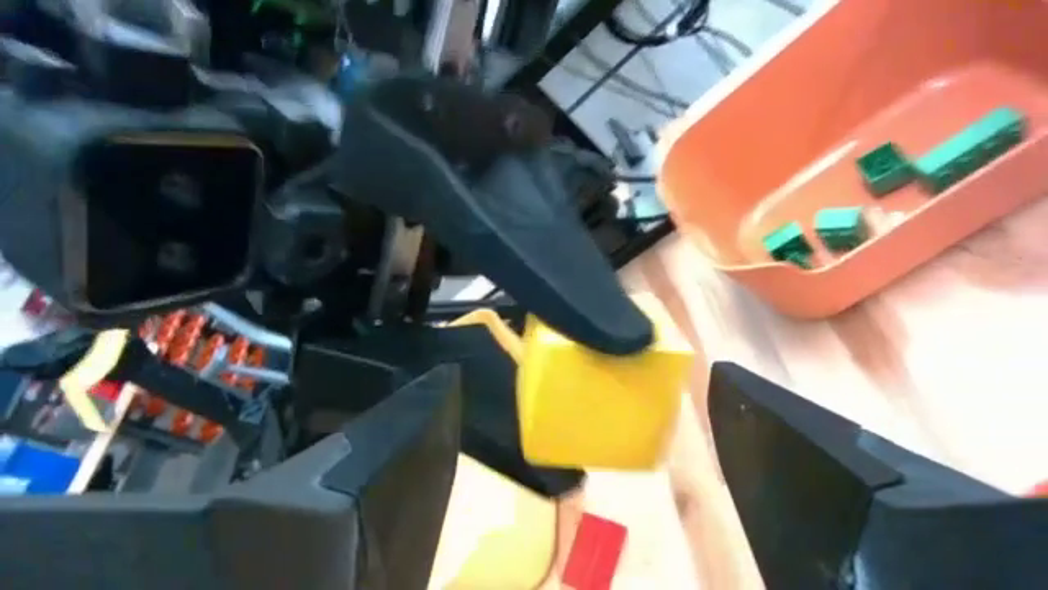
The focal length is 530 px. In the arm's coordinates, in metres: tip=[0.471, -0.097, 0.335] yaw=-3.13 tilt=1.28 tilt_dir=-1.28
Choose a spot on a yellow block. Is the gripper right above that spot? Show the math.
Yellow block: pixel (598, 400)
Spot straight below the gripper: (582, 388)
Error right in the picture ~ 0.001 m
Error up in the picture ~ -0.002 m
Picture right, in the arm's axes = (cos(yaw), sin(yaw)) = (cos(-3.13), sin(-3.13)) = (-1.000, -0.012)
Picture up, in the arm's axes = (-sin(yaw), cos(yaw)) = (0.012, -1.000)
Move = error right * picture right + error up * picture up = 0.001 * (-1.000, -0.012) + (-0.002) * (0.012, -1.000) = (-0.001, 0.002) m
New position = tip + move = (0.471, -0.097) + (-0.001, 0.002) = (0.470, -0.095) m
Length of the move = sqrt((-0.001)**2 + 0.002**2) = 0.002 m
Lined up (within 0.02 m)? 0.002 < 0.02, so yes
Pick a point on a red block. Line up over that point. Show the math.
Red block: pixel (598, 543)
Spot straight below the gripper: (582, 388)
Error right in the picture ~ -0.213 m (measured parallel to the ground, though from here the point appears right of the landing spot)
Error up in the picture ~ 0.111 m (measured parallel to the ground, though from here the point appears below the landing spot)
Picture right, in the arm's axes = (cos(yaw), sin(yaw)) = (cos(-3.13), sin(-3.13)) = (-1.000, -0.012)
Picture up, in the arm's axes = (-sin(yaw), cos(yaw)) = (0.012, -1.000)
Move = error right * picture right + error up * picture up = -0.213 * (-1.000, -0.012) + 0.111 * (0.012, -1.000) = (0.214, -0.108) m
New position = tip + move = (0.471, -0.097) + (0.214, -0.108) = (0.685, -0.205) m
Length of the move = sqrt(0.214**2 + (-0.108)**2) = 0.240 m
Lined up already (within 0.02 m)? 0.240 >= 0.02, so no
